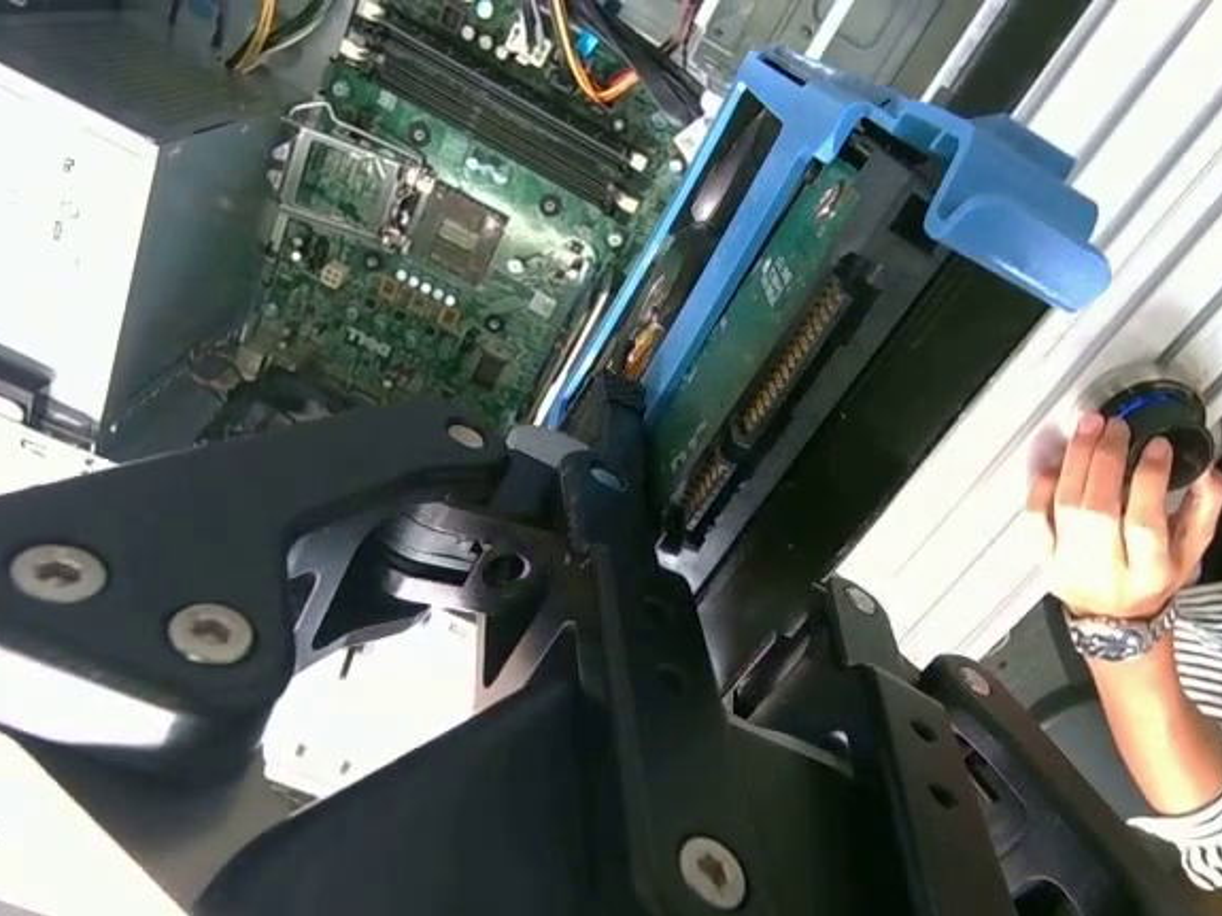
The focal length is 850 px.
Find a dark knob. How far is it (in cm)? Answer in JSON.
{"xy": [1167, 409], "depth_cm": 47.1}
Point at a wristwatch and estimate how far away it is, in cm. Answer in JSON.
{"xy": [1106, 638], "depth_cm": 56.1}
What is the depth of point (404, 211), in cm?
45.1
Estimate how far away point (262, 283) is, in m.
0.48
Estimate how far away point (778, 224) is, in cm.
13.2
